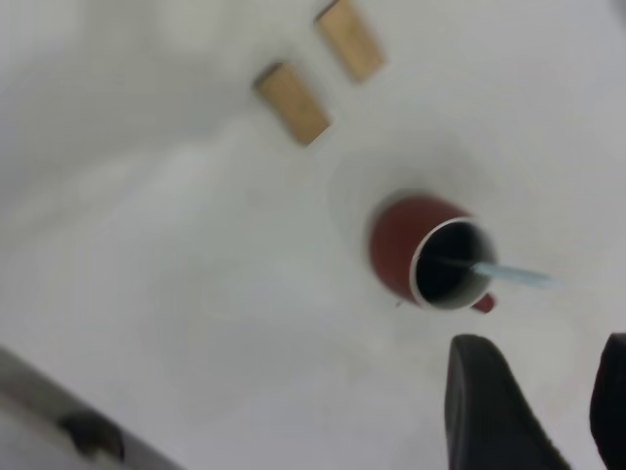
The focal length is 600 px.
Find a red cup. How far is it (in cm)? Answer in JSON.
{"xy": [423, 235], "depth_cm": 46.9}
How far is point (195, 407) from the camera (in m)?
0.538
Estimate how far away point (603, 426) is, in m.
0.123
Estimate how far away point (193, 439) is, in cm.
54.4
